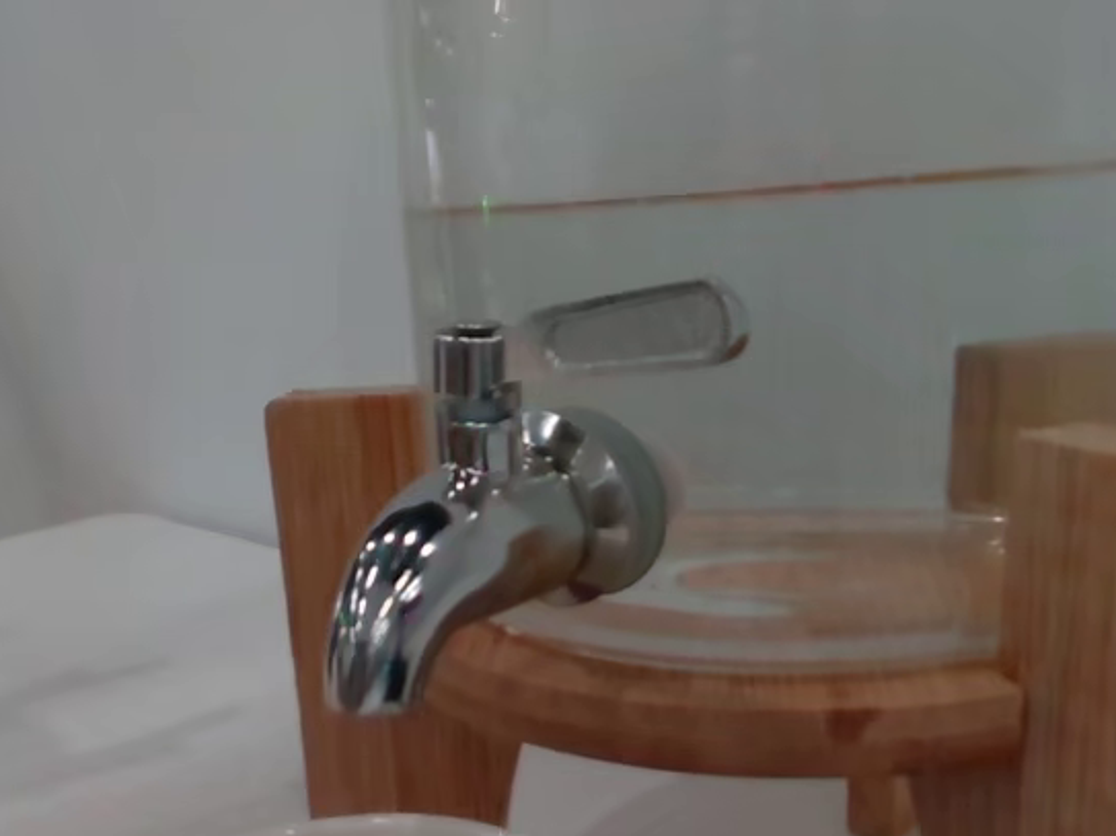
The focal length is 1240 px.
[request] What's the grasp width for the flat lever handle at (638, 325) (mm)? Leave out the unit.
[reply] 10
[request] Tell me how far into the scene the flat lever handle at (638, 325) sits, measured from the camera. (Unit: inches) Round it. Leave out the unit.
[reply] 6
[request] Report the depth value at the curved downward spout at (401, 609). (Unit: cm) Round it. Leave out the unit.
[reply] 18
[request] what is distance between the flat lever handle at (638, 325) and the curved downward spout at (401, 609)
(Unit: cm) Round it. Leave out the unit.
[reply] 5
